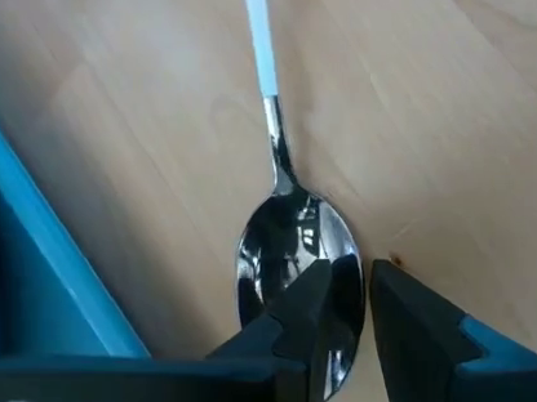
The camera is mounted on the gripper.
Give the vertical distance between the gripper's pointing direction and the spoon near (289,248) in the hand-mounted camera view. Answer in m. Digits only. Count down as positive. -0.008
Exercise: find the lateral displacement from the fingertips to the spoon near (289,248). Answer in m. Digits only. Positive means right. -0.016
